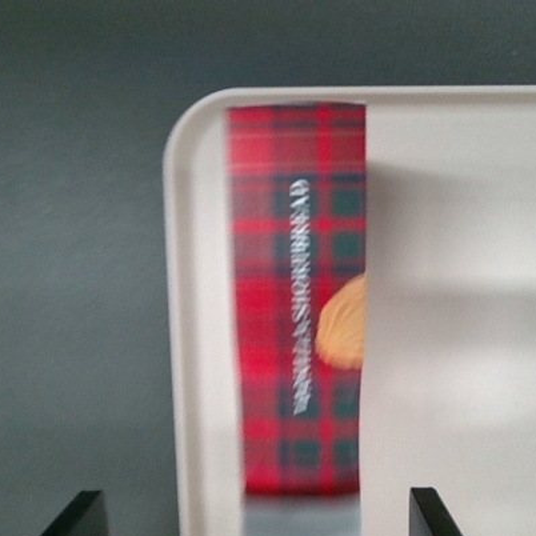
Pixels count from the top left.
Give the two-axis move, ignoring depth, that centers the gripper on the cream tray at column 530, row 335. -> right: 0.132 meters, up: 0.032 meters
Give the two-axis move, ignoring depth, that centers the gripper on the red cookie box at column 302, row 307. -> right: 0.015 meters, up: 0.058 meters
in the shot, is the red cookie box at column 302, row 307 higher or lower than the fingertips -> higher
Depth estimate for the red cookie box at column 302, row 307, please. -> 0.161 meters
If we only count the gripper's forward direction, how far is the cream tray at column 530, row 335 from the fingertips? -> 0.102 meters
